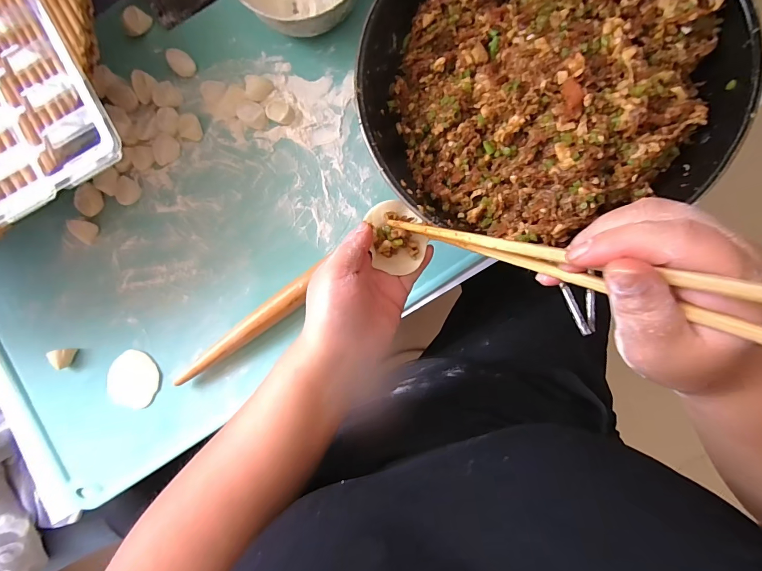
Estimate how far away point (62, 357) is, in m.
0.39
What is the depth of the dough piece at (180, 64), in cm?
41.2
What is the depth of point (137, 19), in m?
0.41
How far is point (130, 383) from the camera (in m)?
0.40
